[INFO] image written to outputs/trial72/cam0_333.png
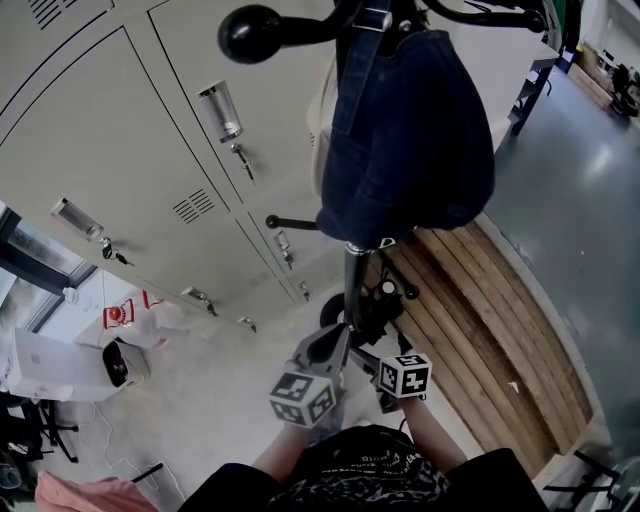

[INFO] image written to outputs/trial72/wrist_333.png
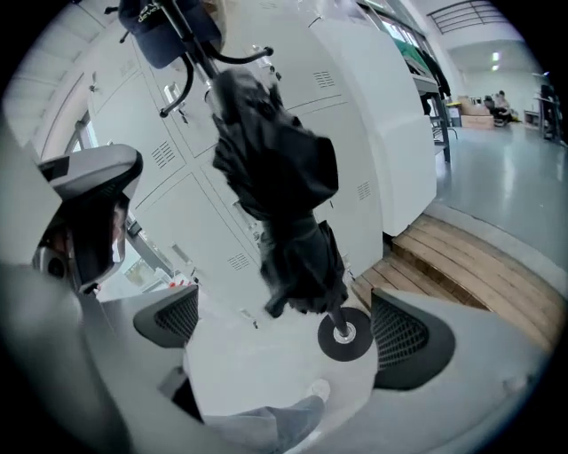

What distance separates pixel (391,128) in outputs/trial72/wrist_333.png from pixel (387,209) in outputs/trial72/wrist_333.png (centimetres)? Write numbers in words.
thirty-five centimetres

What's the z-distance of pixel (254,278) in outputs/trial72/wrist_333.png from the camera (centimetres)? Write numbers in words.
fifty-two centimetres

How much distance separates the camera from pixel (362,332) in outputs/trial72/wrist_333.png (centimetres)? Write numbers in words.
forty-five centimetres

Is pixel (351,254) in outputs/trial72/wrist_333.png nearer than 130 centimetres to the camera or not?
yes

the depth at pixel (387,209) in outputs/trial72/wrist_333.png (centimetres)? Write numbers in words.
fifty-three centimetres

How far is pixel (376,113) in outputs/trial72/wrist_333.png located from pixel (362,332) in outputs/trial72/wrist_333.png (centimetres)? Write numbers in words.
eighty-nine centimetres

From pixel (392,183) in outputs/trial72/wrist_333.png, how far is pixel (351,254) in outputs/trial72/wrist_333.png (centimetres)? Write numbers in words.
thirty-seven centimetres

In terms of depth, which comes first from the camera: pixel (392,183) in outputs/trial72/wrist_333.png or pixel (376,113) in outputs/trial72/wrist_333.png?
pixel (376,113) in outputs/trial72/wrist_333.png

